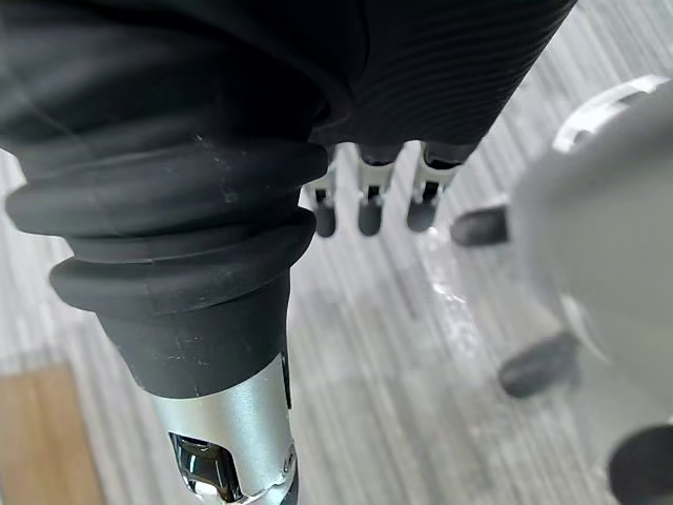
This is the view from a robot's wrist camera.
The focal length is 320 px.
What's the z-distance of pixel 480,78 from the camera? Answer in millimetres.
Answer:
70 mm
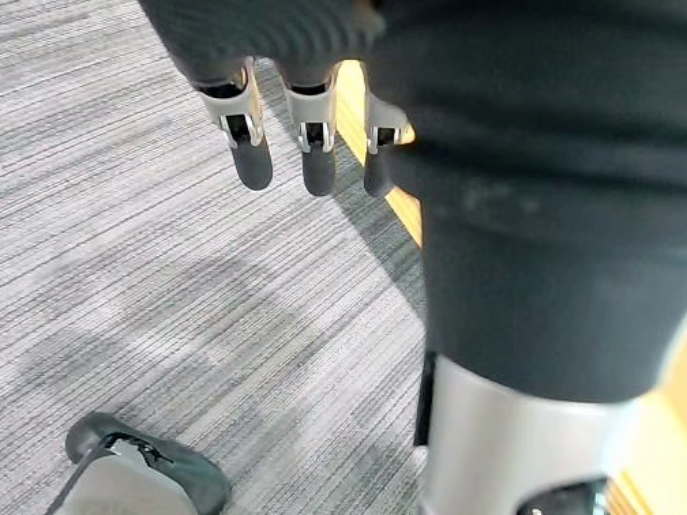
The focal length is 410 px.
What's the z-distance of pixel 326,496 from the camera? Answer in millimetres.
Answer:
522 mm
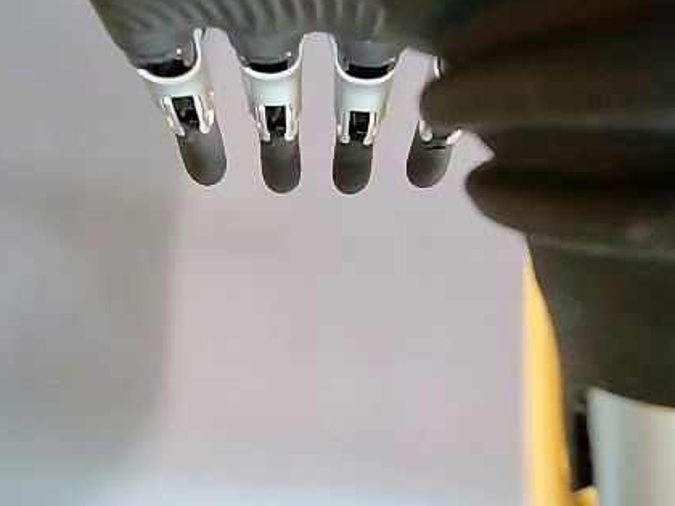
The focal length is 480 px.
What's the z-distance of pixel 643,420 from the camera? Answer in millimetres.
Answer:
172 mm
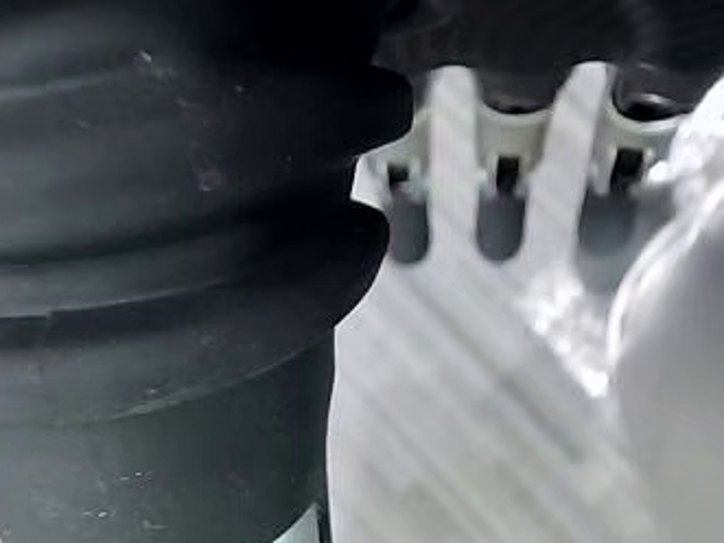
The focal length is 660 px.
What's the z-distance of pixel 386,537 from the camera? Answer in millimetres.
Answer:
619 mm
